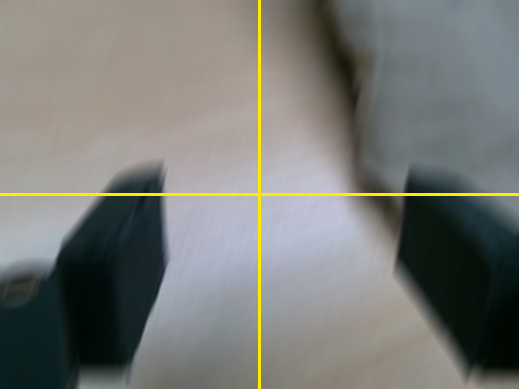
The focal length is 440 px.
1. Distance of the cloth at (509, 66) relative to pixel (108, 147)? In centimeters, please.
16
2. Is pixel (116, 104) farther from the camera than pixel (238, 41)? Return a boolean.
False
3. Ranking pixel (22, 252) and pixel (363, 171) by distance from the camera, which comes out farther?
pixel (363, 171)
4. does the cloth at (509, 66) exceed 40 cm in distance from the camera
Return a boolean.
False
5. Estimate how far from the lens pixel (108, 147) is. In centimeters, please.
16
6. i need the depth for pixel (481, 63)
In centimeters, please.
17
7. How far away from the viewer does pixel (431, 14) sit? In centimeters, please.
17
